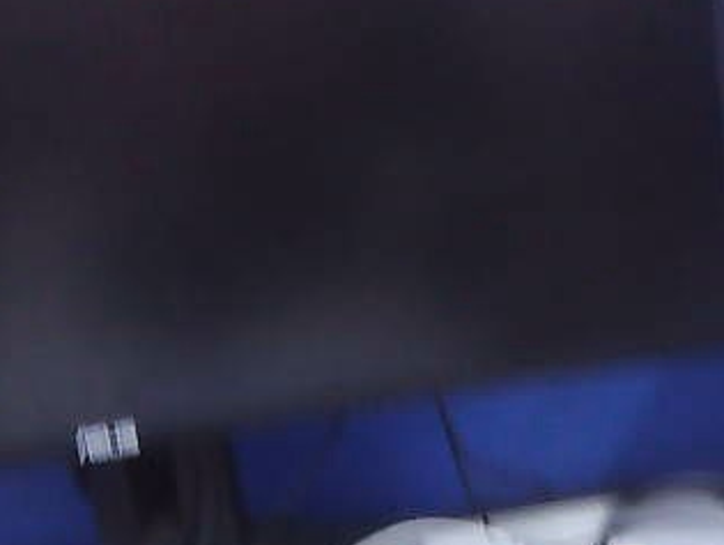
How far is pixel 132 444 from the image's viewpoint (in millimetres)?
506

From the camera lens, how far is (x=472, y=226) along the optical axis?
1.525ft

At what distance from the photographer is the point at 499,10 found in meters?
0.437

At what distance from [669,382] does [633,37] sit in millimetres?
271

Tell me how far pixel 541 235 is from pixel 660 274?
0.059 metres

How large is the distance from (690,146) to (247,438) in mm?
348

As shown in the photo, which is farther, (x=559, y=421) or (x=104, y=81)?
(x=559, y=421)

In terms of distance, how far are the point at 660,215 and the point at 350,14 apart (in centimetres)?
16.2

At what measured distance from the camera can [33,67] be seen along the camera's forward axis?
0.454 meters

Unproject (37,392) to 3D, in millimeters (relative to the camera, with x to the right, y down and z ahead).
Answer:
(-152, 56, 499)

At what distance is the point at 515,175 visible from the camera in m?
0.458

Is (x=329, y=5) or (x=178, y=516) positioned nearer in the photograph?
(x=329, y=5)

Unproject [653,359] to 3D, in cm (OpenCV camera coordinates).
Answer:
(13.7, 4.1, 48.4)

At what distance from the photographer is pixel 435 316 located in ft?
1.569

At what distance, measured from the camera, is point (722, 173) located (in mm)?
458

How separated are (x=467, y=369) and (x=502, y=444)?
0.617 ft

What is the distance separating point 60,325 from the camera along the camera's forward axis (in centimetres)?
48.7

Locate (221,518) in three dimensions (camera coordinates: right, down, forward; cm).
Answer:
(-7.6, 13.4, 57.0)

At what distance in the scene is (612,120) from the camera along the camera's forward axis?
450 mm

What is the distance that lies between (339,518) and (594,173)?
32.2 cm

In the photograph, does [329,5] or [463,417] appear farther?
[463,417]
